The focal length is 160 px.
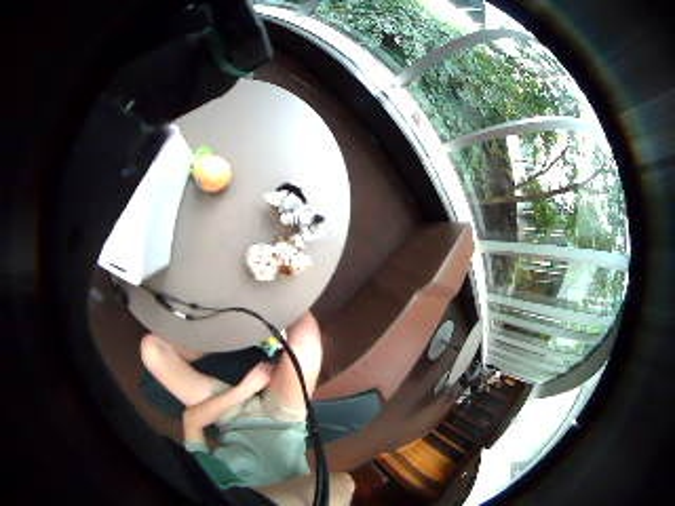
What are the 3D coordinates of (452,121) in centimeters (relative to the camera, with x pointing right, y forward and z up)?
(80.3, 81.2, 89.8)

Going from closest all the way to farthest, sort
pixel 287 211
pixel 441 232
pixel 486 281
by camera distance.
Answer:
pixel 287 211 < pixel 441 232 < pixel 486 281

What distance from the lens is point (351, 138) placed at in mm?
1034

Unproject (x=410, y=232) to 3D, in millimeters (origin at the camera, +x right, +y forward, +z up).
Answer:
(550, 1234, 89)

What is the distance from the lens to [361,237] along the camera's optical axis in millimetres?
1057

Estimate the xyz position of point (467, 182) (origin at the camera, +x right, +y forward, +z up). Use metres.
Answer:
(1.047, 1.063, 0.518)

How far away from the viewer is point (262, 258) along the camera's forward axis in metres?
0.337

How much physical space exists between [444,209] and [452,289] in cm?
61.0

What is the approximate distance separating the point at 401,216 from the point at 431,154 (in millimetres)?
506

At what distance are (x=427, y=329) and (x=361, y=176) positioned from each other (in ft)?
3.515

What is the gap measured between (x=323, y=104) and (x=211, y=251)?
1.255m

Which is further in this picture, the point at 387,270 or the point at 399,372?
the point at 387,270

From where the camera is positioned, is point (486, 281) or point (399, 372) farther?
point (486, 281)

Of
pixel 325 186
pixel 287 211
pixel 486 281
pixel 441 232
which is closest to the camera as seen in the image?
pixel 287 211

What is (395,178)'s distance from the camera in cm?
117.7

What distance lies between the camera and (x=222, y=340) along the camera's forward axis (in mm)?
341

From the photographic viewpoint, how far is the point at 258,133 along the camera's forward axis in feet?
1.220

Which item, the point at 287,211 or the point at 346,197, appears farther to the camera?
the point at 346,197

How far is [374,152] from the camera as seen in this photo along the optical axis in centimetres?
110.6

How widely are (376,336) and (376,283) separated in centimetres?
38.5

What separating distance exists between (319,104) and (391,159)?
706 mm

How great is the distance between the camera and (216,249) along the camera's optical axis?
1.129ft

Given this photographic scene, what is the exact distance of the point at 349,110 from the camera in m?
1.029
